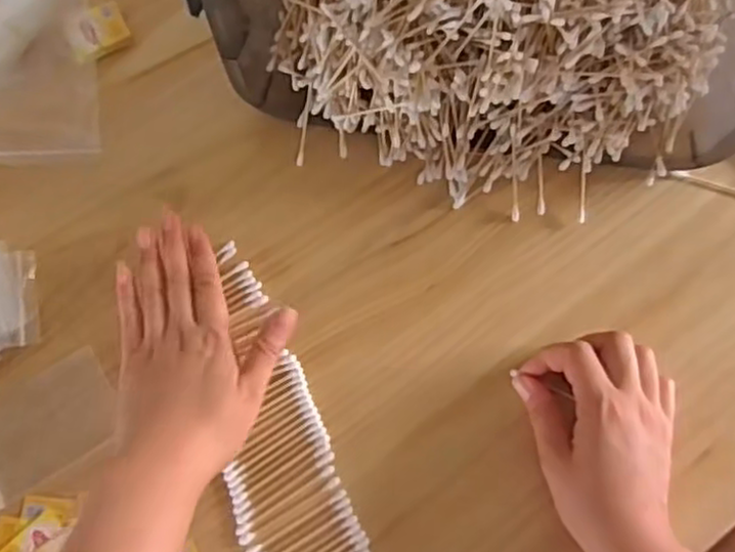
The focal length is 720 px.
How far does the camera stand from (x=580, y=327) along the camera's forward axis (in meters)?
0.515

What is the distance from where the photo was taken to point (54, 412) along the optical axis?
509mm

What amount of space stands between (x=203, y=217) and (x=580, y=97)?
28.7 cm

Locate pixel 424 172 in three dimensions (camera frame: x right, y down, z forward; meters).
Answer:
(0.042, -0.080, 0.532)

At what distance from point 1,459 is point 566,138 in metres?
0.441

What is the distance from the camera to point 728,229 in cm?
52.7

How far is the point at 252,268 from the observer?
52.5 centimetres

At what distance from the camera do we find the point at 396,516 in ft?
1.620

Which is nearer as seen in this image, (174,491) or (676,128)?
(174,491)

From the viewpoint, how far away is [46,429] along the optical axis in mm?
505

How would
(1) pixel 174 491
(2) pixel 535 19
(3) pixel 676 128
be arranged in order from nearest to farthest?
(1) pixel 174 491 → (2) pixel 535 19 → (3) pixel 676 128

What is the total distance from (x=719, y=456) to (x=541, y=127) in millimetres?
245

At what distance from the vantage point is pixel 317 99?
1.684 ft

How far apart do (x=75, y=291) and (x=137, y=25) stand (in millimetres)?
219

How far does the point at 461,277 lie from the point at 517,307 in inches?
1.73

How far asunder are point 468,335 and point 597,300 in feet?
0.314

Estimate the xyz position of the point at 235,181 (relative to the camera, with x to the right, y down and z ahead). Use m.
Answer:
(-0.100, -0.074, 0.539)

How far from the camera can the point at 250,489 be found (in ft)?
1.622

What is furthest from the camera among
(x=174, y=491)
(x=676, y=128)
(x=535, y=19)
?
(x=676, y=128)

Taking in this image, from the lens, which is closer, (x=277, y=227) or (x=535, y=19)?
(x=535, y=19)

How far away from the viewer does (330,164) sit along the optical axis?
0.540m

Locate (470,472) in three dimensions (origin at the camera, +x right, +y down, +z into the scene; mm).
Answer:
(66, 122, 497)
